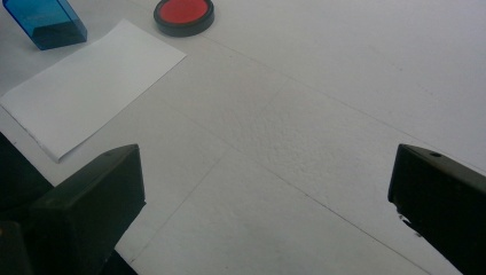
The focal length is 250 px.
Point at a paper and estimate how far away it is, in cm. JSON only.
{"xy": [63, 104], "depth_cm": 23.1}
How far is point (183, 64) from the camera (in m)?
0.253
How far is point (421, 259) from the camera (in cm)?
15.4
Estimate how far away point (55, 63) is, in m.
0.259
